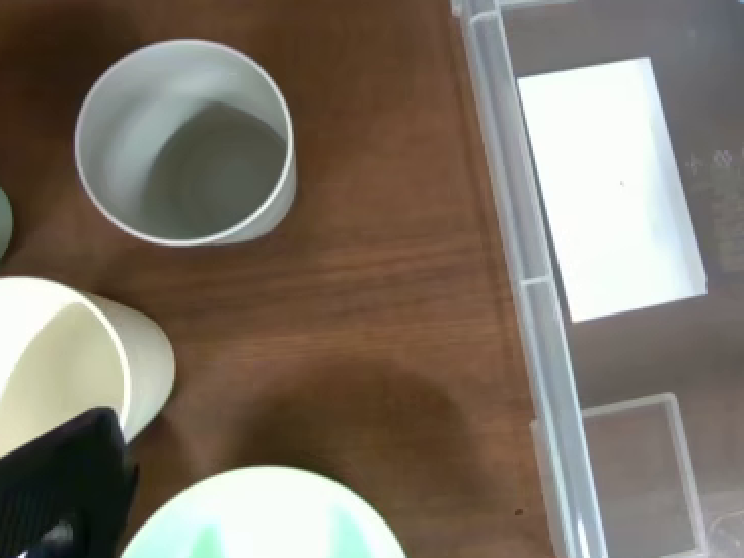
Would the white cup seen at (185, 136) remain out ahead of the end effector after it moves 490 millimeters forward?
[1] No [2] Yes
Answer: 1
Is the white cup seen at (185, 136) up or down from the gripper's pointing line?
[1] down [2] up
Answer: 1
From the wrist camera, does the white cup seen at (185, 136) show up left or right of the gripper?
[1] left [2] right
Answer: 1
